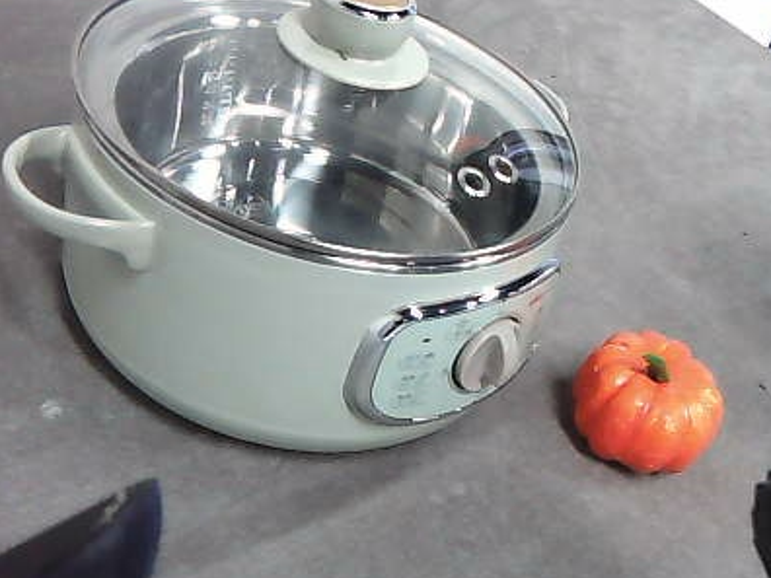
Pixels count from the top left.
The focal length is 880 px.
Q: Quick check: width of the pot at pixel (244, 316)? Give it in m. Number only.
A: 0.245
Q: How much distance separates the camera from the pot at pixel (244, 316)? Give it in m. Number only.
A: 0.360
